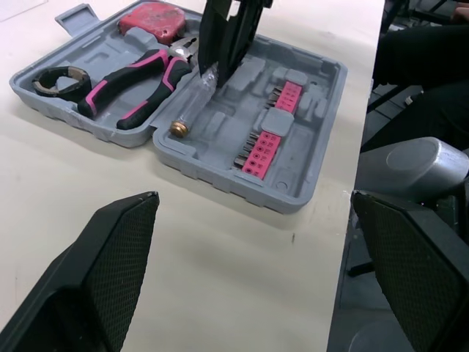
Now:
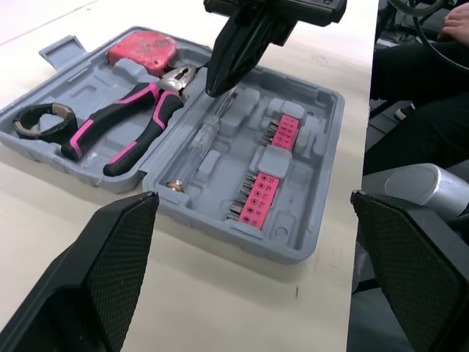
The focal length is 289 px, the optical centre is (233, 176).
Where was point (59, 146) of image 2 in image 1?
[76, 104]
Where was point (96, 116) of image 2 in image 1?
[109, 77]
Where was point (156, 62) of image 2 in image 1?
[165, 31]
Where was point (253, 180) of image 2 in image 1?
[256, 138]
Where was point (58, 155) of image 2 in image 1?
[75, 110]
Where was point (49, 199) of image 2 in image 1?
[67, 150]
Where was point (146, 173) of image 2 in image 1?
[156, 128]
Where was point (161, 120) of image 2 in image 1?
[170, 83]
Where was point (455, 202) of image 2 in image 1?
[454, 172]
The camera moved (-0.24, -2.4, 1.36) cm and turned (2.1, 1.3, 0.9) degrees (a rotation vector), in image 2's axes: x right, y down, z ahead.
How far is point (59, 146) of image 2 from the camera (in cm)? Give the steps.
Same point in image 1: (76, 104)
Lens distortion: small
Corrected for the turn = (76, 104) rotated by (-2.1, -1.3, -0.9) degrees = (68, 117)
Shift in y = 117 − 146 = -29 px
Pixels from centre = 117 − 176 = -59 px
Depth = (focal length × move down − pixels from centre × move ahead) ÷ shift = (289 × (-2.4) − (-59) × 1.36) ÷ (-29) = (-693.6 − (-80.24)) ÷ (-29) = -613.36 ÷ (-29) = 21.2 cm
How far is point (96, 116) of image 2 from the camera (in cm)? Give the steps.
Same point in image 1: (109, 77)
Lens distortion: small
Corrected for the turn = (109, 77) rotated by (-2.1, -1.3, -0.9) degrees = (101, 90)
Shift in y = 90 − 116 = -26 px
Pixels from centre = 90 − 176 = -86 px
Depth = (focal length × move down − pixels from centre × move ahead) ÷ shift = (289 × (-2.4) − (-86) × 1.36) ÷ (-26) = (-693.6 − (-116.96)) ÷ (-26) = -576.64 ÷ (-26) = 22.2 cm
